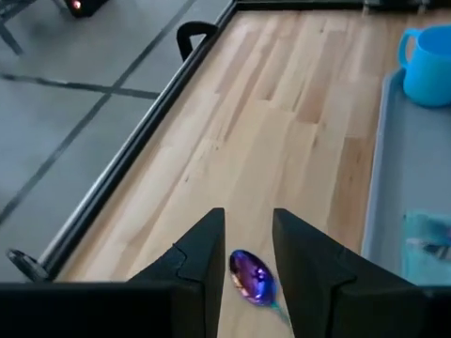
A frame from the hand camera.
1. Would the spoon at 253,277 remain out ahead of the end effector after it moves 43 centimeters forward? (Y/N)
N
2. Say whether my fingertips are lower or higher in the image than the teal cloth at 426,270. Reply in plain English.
The fingertips are higher in the image.
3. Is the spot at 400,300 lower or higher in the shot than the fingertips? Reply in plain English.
In the shot, the spot at 400,300 appears lower than the fingertips.
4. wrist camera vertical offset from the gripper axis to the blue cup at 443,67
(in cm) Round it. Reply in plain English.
A correction of 5 centimeters up.
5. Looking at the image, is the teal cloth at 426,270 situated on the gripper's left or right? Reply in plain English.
Should be right.
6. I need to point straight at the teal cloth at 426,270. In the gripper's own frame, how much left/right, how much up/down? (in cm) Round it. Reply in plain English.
Shift 20 centimeters right and 15 centimeters down.
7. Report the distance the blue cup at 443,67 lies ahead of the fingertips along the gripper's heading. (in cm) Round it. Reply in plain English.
33 centimeters in the pointing direction.
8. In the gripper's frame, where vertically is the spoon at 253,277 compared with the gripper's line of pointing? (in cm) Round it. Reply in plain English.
Jog 17 centimeters down.
